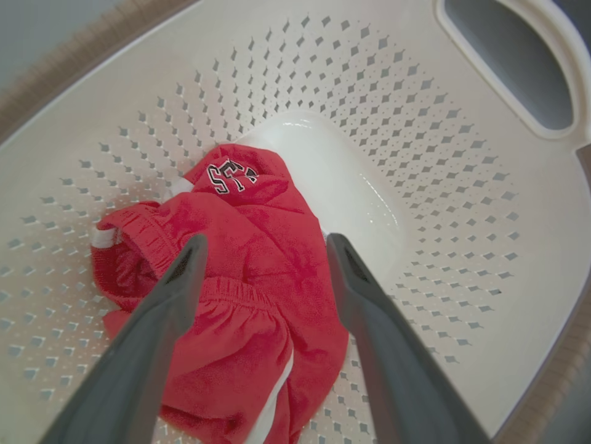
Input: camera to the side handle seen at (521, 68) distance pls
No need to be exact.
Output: Somewhere near 341 mm.
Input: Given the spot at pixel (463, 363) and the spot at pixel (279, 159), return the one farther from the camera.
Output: The spot at pixel (279, 159) is more distant.
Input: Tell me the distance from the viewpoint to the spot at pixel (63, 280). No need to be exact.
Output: Approximately 166 mm.
